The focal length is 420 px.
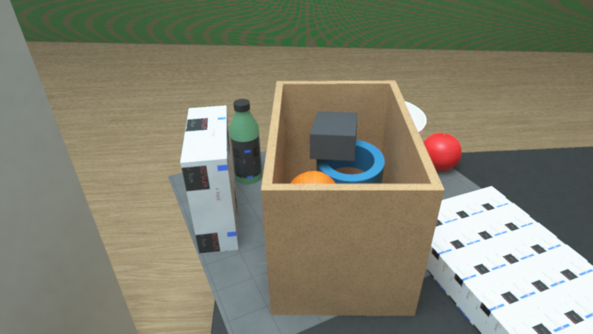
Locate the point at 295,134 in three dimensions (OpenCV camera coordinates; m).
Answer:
(-0.002, -0.058, 0.749)

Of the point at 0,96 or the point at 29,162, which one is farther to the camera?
the point at 29,162

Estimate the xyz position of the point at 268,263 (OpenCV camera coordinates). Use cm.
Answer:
(-3.5, 12.1, 52.2)

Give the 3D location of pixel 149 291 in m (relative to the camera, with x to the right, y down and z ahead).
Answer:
(-0.488, 0.415, 1.384)

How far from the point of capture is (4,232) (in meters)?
0.658

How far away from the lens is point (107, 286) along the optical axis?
1034 millimetres

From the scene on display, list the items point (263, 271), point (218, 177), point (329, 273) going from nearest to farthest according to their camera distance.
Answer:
point (329, 273)
point (218, 177)
point (263, 271)

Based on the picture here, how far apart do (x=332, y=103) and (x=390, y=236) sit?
0.970ft

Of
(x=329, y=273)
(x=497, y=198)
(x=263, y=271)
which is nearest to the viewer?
(x=329, y=273)

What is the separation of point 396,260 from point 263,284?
0.704 ft

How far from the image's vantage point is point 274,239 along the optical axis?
49.8 centimetres

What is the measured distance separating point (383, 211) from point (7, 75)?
2.114 feet

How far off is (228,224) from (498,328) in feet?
1.302

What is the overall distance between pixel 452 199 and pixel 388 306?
238 millimetres

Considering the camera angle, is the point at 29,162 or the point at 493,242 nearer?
the point at 493,242

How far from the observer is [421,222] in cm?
47.9

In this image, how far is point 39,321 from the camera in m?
0.741

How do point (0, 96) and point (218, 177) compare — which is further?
point (0, 96)

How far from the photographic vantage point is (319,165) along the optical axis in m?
0.645

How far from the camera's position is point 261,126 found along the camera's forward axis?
2302 mm

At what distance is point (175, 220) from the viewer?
1.675m

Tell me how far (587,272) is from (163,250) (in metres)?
1.328

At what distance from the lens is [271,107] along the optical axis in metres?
2.495
